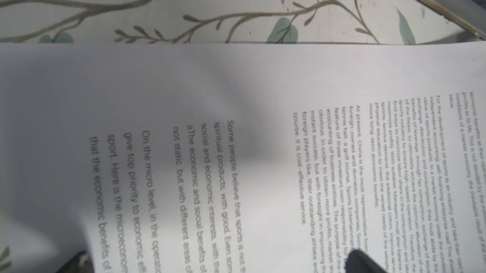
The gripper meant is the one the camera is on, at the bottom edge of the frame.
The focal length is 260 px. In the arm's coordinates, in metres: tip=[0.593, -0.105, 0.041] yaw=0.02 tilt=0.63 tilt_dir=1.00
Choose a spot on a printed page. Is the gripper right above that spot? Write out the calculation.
Printed page: pixel (230, 163)
Spot straight below the gripper: (197, 242)
Offset right in the picture ≈ 0.016 m
Offset up in the picture ≈ 0.032 m
Picture right, in the arm's axes = (cos(yaw), sin(yaw)) = (cos(0.02), sin(0.02)) = (1.000, 0.020)
Picture up, in the arm's axes = (-sin(yaw), cos(yaw)) = (-0.020, 1.000)
Move = offset right · picture right + offset up · picture up = 0.016 · (1.000, 0.020) + 0.032 · (-0.020, 1.000) = (0.015, 0.032) m
New position = tip + move = (0.593, -0.105) + (0.015, 0.032) = (0.608, -0.073) m
Distance to move = √(0.015² + 0.032²) = 0.035 m
Lined up (within 0.02 m)? 0.035 ≥ 0.02, so no
